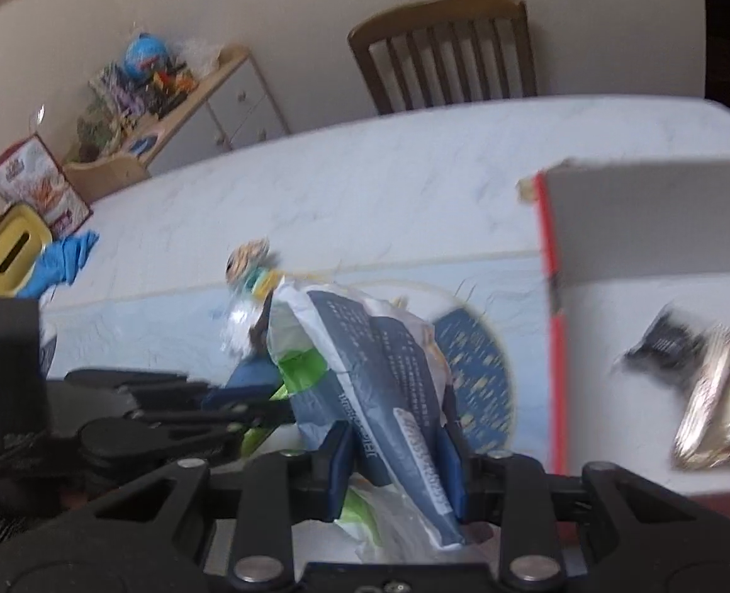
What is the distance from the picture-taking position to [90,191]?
89.2 centimetres

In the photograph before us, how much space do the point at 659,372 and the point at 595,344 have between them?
0.052 m

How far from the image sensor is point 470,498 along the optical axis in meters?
0.095

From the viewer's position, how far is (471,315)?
0.364 m

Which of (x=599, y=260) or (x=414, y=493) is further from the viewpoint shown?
(x=599, y=260)

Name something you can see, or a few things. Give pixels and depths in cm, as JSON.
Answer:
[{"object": "open red box", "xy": [559, 336], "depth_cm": 20.1}]

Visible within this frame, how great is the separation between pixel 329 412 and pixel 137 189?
0.853 m

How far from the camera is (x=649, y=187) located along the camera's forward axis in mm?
266

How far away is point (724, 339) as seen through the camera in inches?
9.26

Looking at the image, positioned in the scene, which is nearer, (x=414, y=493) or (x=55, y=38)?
(x=414, y=493)

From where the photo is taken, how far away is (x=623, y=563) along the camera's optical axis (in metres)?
0.048

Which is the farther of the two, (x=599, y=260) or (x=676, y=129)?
(x=676, y=129)

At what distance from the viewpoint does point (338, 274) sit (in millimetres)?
450

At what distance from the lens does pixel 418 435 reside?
0.119m

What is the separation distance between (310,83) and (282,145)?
28.12 inches

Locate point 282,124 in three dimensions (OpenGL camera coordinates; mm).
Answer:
(-265, 539, -1392)

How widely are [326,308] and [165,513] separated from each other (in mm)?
82

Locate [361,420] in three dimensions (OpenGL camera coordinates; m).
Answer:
(-0.001, -0.034, -0.127)
